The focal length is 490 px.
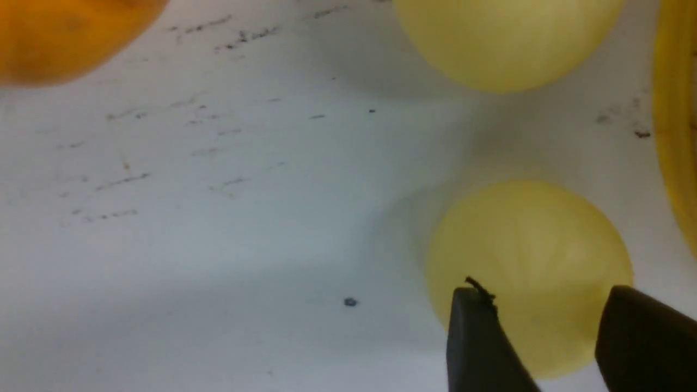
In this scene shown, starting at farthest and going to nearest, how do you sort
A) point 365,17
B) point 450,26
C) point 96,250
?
point 96,250, point 365,17, point 450,26

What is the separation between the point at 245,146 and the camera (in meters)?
0.145

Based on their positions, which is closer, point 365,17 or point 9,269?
point 365,17

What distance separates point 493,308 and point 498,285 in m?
0.016

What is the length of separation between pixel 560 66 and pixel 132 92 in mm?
113

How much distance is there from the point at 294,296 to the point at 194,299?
33 millimetres

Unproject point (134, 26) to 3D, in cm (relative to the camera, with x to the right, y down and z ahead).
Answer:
(-4.6, -3.8, 10.5)

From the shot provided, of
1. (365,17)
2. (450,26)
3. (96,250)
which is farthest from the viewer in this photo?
(96,250)

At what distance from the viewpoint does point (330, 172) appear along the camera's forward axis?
0.147 metres

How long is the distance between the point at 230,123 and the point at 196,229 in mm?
35

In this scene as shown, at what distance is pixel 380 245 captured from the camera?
154mm

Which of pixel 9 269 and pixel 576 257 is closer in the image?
pixel 576 257

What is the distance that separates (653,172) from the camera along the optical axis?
0.480 feet

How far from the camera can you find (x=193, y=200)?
150 millimetres

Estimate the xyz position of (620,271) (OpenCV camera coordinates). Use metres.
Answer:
(0.066, 0.017, 0.121)

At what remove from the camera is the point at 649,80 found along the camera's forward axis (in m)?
0.139

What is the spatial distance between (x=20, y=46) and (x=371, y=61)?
8.2 centimetres

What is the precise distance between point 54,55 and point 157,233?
0.227 feet

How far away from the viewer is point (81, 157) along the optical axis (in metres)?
0.147

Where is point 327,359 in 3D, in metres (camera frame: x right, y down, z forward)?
(-0.008, 0.053, 0.166)

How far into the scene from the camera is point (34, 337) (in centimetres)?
16.6

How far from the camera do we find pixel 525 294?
0.384 feet

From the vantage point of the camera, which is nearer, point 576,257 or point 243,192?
point 576,257
